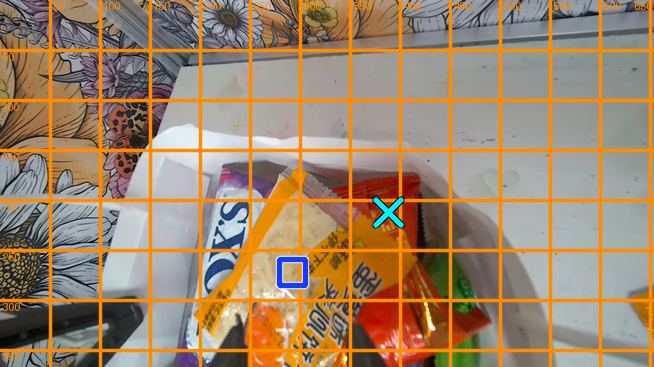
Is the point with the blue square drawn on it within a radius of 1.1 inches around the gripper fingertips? No.
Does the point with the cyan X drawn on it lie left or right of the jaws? Should be right.
